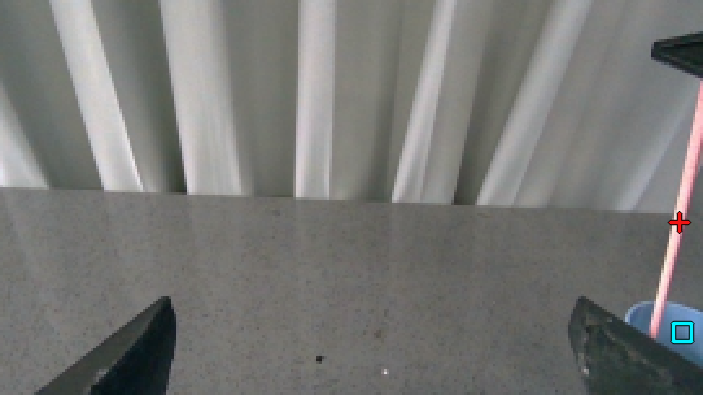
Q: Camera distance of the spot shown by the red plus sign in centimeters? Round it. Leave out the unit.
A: 29
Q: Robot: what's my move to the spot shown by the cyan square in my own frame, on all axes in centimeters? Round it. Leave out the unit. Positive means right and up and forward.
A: [26, -18, 18]
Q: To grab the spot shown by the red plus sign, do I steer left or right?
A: right
